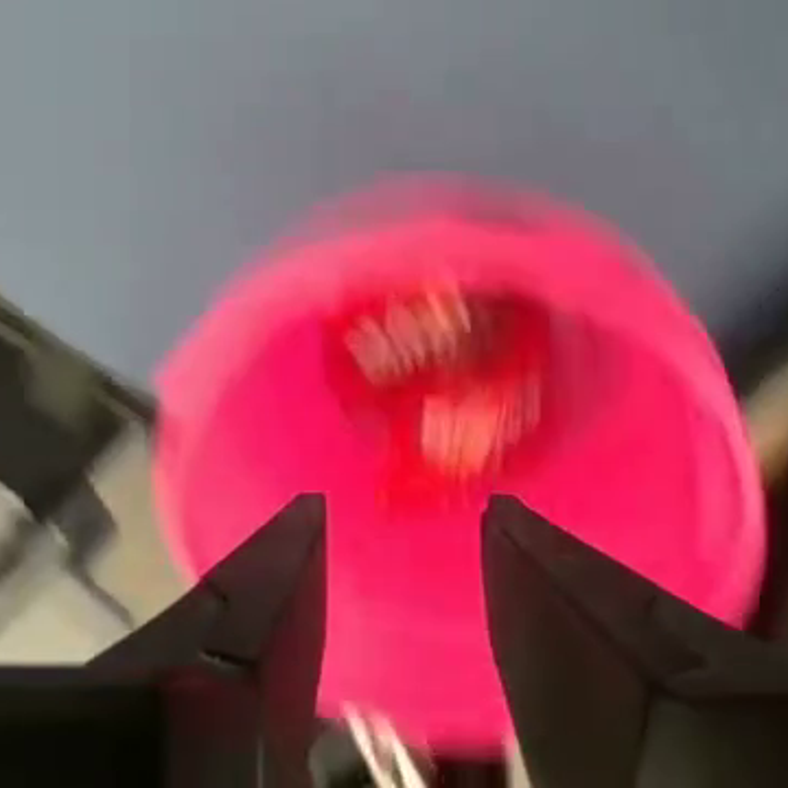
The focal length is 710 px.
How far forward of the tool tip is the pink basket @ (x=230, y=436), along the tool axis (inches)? approx. 3 in
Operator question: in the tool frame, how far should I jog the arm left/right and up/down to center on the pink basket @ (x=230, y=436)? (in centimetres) 4 cm left; 2 cm down
